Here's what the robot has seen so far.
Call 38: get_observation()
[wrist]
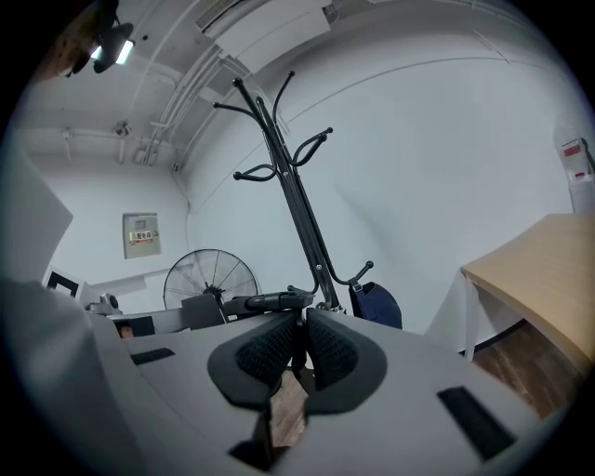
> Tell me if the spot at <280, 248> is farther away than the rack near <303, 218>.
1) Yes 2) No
1
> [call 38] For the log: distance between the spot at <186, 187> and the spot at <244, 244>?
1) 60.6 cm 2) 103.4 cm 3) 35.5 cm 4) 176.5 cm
4
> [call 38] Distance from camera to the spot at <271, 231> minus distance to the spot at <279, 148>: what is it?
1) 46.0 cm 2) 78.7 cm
2
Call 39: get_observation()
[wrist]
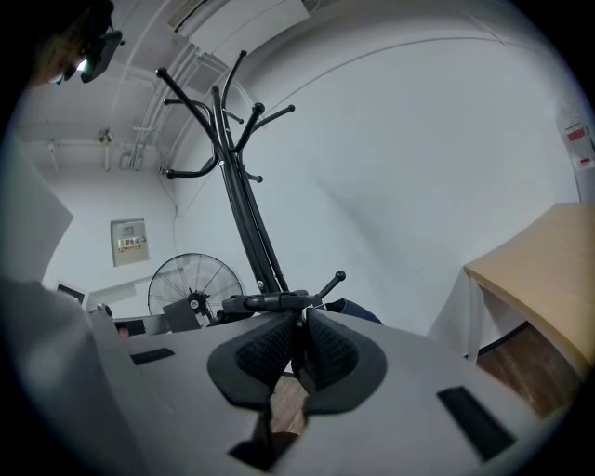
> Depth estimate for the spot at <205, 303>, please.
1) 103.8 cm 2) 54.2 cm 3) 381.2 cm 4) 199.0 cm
1
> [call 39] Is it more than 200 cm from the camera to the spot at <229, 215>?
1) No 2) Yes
1
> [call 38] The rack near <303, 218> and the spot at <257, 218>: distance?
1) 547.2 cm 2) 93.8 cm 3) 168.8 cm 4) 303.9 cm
2
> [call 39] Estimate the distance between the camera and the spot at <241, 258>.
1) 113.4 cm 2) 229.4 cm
1
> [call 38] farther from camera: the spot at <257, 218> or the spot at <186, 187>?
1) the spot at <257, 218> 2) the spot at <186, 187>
2
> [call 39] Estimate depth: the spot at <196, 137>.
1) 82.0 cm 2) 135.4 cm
2
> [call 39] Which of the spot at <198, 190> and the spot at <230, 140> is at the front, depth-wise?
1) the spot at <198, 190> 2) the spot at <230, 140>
2
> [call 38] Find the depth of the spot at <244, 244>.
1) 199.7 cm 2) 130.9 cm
2
